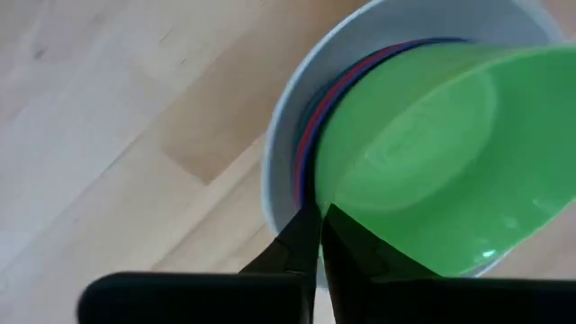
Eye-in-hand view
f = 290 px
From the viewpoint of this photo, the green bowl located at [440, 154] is 0.149 meters away.
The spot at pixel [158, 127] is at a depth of 0.157 meters.
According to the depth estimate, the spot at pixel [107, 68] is 0.143 meters from the camera.
